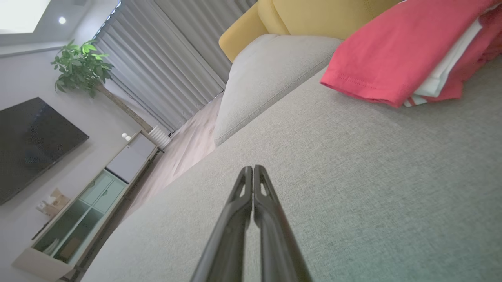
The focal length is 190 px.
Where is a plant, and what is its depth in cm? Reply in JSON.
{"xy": [80, 66], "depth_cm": 260.8}
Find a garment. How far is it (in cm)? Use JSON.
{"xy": [396, 54], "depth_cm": 18.5}
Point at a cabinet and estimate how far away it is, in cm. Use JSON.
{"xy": [82, 211], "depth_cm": 184.9}
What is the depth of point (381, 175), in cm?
16.2
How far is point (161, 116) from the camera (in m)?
3.96
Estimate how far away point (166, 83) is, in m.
3.63
